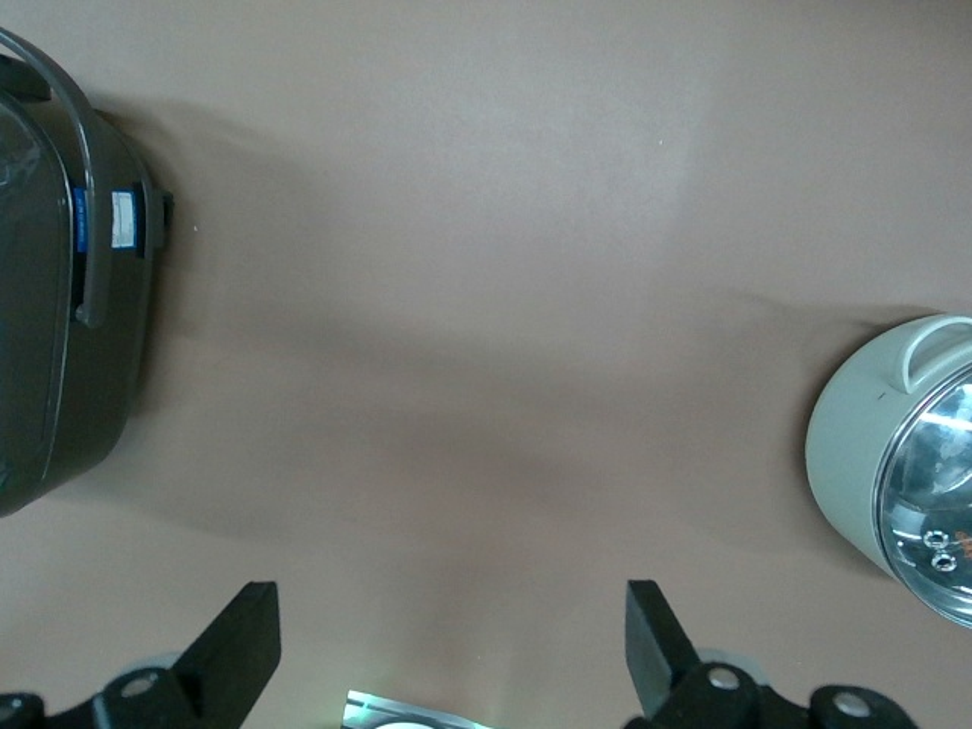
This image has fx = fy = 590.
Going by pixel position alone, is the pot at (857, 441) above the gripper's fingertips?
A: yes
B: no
A
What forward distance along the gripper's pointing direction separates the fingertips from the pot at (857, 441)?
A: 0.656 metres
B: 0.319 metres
B
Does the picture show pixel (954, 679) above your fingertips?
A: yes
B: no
B
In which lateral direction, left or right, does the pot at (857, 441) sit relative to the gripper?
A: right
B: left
A
